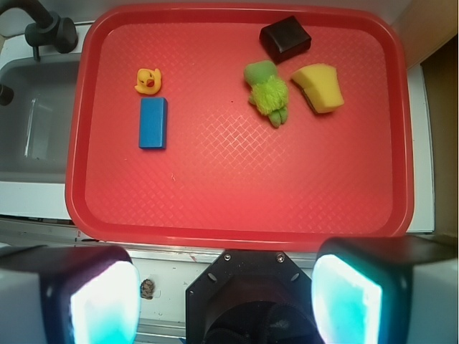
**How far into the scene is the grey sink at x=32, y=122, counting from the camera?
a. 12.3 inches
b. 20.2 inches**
a

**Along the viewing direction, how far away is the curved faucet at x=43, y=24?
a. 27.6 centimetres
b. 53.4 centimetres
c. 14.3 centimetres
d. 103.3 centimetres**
a

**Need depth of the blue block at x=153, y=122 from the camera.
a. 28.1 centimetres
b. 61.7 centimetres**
a

